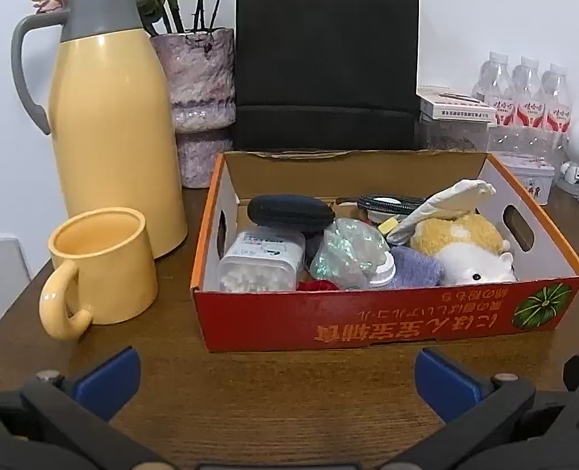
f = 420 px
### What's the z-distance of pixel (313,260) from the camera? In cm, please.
The camera is 36 cm from pixel (313,260).

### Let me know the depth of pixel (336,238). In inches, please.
The depth is 14 in.

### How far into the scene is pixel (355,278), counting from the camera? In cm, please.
34 cm or so.

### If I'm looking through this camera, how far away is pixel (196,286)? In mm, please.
290 mm.

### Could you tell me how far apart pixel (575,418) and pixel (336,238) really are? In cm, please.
My estimate is 28 cm.

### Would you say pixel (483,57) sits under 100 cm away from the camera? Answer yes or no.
Yes.

